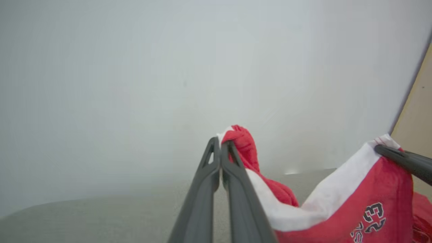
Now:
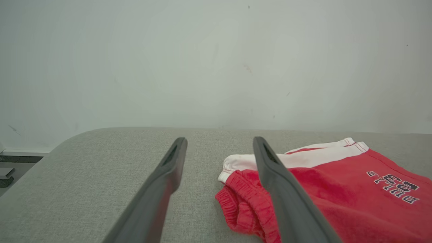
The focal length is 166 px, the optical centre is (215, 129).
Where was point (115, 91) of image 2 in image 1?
[54, 149]
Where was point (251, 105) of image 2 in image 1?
[196, 154]
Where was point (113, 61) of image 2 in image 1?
[54, 121]
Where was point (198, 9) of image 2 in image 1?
[145, 80]
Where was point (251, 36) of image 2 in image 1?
[191, 101]
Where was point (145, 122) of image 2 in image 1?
[87, 179]
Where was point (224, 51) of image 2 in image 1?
[169, 112]
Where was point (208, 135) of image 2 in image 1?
[153, 196]
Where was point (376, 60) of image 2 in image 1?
[287, 115]
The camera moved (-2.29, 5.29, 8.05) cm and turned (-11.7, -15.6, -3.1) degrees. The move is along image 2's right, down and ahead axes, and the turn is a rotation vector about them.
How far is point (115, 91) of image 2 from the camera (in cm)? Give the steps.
Same point in image 1: (54, 149)
Lens distortion: too large to triangulate
Depth ≈ 55.9 cm
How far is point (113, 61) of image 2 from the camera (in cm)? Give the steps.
Same point in image 1: (54, 121)
Lens distortion: too large to triangulate
Depth ≈ 50.9 cm
